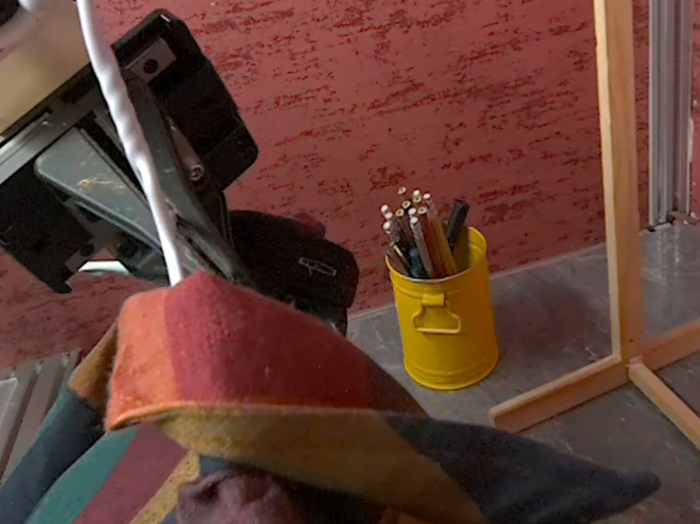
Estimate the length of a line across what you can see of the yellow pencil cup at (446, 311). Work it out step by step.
Physical size ≈ 8.5 cm
Opposite edges: (399, 320), (491, 304)
Size in pixels = √((491 - 399)² + (320 - 304)²) = 93 px
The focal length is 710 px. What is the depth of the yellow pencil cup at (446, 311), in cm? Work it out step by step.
Distance from the camera = focal length × physical size / size in pixels = 710 × 8.5 / 93 = 64.9 cm
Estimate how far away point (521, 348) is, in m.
0.69
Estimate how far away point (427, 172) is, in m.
0.82
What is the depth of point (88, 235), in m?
0.28
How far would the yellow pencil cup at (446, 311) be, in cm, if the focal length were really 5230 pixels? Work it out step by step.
Distance from the camera = focal length × physical size / size in pixels = 5230 × 8.5 / 93 = 478.0 cm
